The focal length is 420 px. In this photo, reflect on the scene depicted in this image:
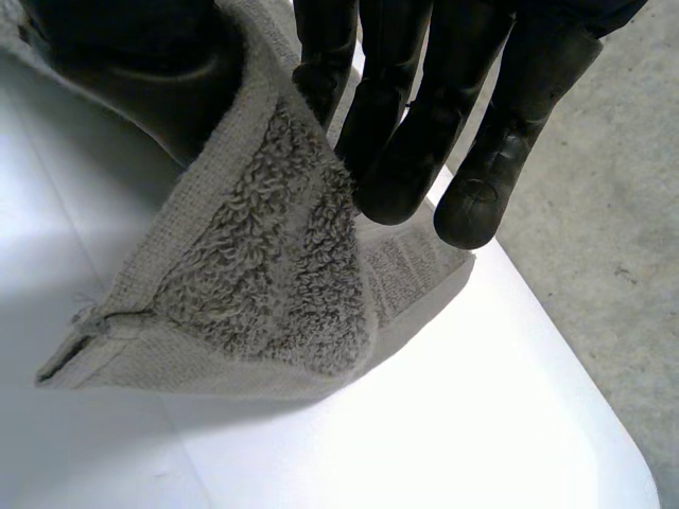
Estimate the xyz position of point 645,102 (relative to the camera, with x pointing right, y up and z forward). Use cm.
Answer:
(36.4, 17.5, 48.7)

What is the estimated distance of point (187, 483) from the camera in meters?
0.133

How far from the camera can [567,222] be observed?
55.1cm

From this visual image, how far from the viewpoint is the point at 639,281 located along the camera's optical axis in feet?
1.705

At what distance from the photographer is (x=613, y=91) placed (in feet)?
1.643

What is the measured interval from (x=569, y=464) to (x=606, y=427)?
0.194 meters

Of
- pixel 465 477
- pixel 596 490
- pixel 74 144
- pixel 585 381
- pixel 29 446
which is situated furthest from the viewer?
pixel 585 381

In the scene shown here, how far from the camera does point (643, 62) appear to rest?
1.581 feet

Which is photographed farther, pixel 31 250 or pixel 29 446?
pixel 31 250

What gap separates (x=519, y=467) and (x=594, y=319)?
1.152ft

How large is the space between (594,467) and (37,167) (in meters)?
0.490

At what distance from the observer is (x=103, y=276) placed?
156mm

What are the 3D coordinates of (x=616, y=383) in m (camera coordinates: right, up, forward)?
(0.375, -0.176, 0.551)

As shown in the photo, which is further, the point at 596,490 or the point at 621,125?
the point at 621,125

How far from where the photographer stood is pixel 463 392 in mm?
283

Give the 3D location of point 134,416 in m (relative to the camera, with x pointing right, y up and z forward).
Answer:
(-0.065, -0.053, 0.134)

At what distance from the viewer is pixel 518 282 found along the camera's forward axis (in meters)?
0.561

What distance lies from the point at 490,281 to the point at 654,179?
0.240 m

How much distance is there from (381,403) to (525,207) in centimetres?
45.2

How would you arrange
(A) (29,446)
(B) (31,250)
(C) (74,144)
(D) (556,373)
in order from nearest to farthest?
1. (A) (29,446)
2. (B) (31,250)
3. (C) (74,144)
4. (D) (556,373)

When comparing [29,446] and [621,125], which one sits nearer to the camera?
[29,446]

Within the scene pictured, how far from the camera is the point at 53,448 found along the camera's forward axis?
115mm

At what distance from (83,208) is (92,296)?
0.039 metres
